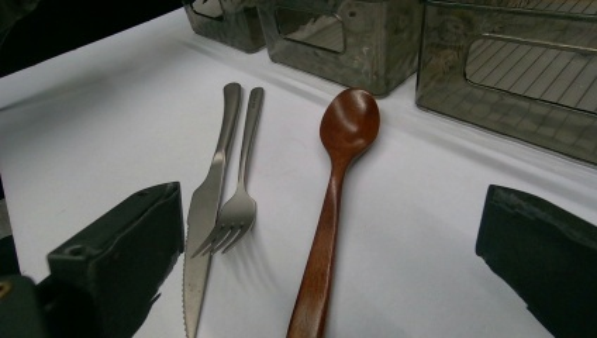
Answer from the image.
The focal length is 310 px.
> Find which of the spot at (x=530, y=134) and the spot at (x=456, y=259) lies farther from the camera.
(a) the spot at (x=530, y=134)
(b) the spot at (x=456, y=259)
(a)
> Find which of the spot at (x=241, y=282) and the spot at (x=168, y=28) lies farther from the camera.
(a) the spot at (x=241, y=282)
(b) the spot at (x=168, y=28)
(b)
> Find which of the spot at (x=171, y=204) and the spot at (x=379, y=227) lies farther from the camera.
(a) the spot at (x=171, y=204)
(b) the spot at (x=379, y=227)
(b)
